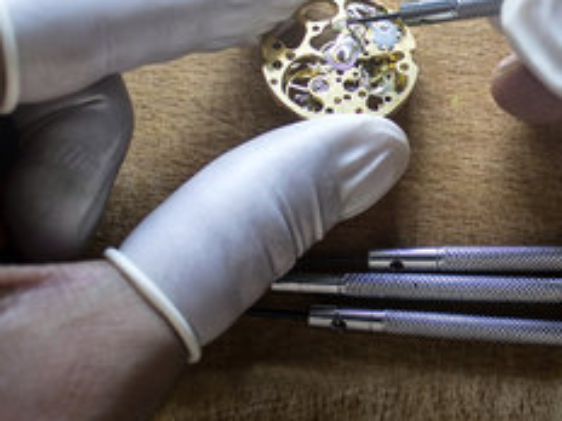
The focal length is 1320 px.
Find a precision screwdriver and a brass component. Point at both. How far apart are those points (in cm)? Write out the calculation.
Precision screwdriver: at (543, 330), depth: about 24.1 cm
Brass component: at (340, 59), depth: about 25.4 cm
Gap across the image: about 6.3 cm
Depth gap = 25.4 - 24.1 = 1.3 cm
Distance = sqrt(gap across the image^2 + depth gap^2) = sqrt(6.3^2 + 1.3^2) = 6.4 cm
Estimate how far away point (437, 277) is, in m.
0.244
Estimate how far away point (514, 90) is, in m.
0.242
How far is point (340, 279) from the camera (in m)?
0.243
